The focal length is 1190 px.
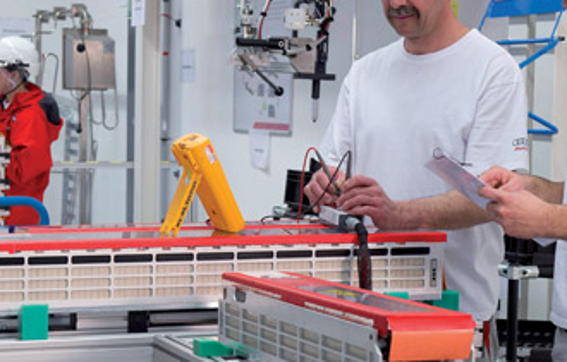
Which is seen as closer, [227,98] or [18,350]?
[18,350]

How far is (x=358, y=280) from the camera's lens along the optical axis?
2.44 metres

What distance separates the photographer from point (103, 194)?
9.06 meters

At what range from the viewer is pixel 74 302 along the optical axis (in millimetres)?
2223

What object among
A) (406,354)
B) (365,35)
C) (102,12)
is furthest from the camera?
(102,12)

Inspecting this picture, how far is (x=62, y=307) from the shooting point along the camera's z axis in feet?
7.27

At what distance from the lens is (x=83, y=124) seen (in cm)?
800

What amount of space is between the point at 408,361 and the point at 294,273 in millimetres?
713

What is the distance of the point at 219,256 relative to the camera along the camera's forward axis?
2.33 meters

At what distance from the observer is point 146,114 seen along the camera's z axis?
22.9 feet

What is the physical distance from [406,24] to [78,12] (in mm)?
5394

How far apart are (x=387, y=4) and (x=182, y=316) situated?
2.95 feet

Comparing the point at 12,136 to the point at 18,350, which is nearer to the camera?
the point at 18,350

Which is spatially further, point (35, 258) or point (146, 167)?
point (146, 167)

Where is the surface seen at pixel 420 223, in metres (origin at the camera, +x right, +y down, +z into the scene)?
(0.29, 0.09, 2.57)

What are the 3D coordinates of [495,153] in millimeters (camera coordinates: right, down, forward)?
(469, -60, 2681)

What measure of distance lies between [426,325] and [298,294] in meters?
0.28

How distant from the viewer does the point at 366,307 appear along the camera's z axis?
1742 mm

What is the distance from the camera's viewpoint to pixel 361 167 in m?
2.91

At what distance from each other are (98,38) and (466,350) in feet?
20.9

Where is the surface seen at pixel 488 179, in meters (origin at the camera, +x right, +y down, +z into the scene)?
(0.37, 0.00, 2.15)

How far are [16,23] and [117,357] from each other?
8154 millimetres

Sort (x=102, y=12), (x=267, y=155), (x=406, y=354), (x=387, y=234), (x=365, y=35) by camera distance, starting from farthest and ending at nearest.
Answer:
(x=102, y=12)
(x=267, y=155)
(x=365, y=35)
(x=387, y=234)
(x=406, y=354)
